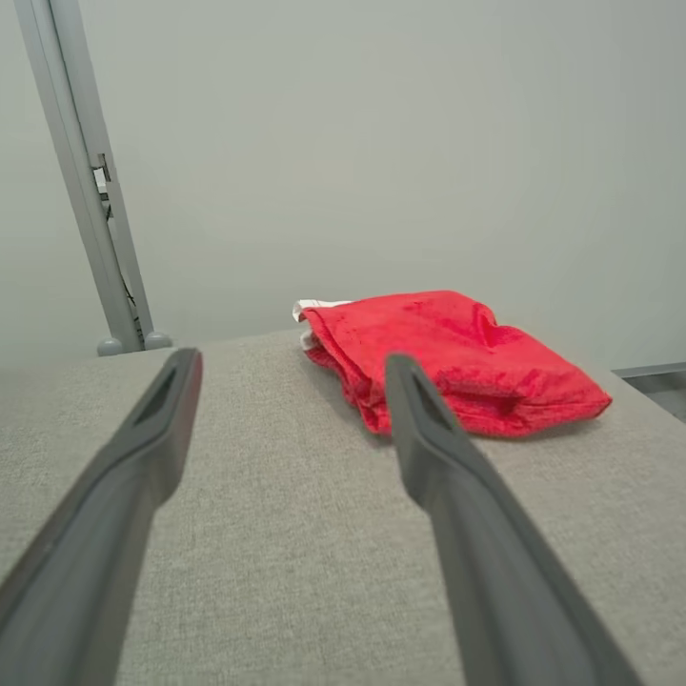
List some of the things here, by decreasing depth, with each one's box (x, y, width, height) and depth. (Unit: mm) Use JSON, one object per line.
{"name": "grey metal rolling frame", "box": [12, 0, 160, 356], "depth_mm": 520}
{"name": "red folded cloth", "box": [303, 292, 309, 145], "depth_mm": 270}

